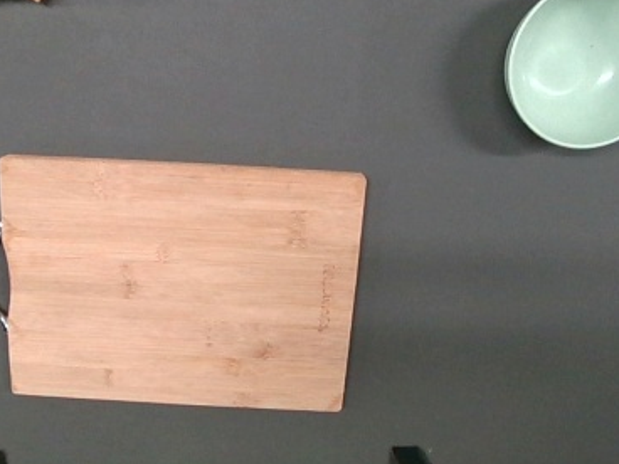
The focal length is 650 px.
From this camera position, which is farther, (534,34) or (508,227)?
(508,227)

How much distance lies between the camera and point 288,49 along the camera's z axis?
0.57m

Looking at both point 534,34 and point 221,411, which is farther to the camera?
point 221,411

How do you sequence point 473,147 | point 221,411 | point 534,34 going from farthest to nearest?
point 221,411
point 473,147
point 534,34

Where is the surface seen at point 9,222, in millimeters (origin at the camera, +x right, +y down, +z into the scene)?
(-277, -9, 575)

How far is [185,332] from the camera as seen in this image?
61.7 cm

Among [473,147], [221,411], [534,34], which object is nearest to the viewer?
[534,34]

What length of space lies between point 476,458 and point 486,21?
42.9 cm

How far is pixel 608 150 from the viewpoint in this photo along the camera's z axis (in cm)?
61.6

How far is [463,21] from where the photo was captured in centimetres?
57.8

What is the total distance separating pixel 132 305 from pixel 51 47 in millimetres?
244

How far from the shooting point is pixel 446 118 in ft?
1.96

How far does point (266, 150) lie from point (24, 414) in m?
0.36

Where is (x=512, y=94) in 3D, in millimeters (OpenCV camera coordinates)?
(162, -111, 548)

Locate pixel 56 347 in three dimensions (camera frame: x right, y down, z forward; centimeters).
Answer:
(-24.6, 11.2, 61.0)

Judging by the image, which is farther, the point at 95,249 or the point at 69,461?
the point at 69,461

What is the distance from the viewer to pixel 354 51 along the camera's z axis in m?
0.58

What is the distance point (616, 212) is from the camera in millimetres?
632

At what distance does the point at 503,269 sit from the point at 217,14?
35.3 centimetres

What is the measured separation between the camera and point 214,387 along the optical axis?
63.4cm

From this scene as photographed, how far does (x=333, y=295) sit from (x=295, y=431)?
15.5 centimetres

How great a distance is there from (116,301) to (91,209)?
0.301 feet

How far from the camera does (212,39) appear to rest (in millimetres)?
563
